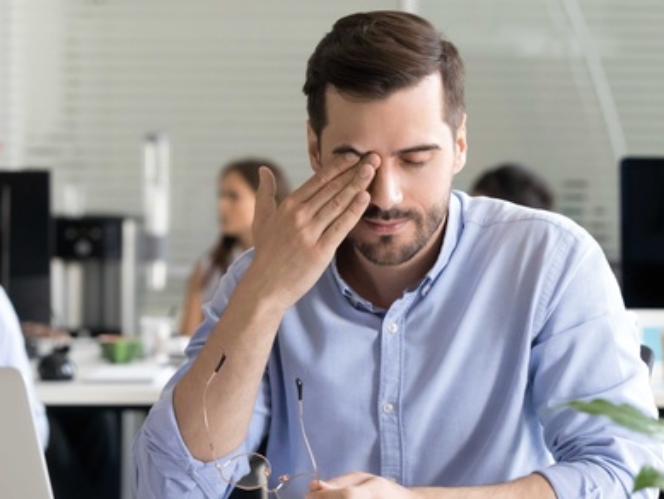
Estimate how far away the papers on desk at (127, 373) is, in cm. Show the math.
Opposite edges: (80, 374), (172, 374)
True size ≈ 23.1 cm
Size in the image = 172 − 80 = 92 px
Focal length ≈ 1480 px
Distance = focal length × true size ÷ size in the image = 1480 × 23.1 ÷ 92 = 371.6 cm
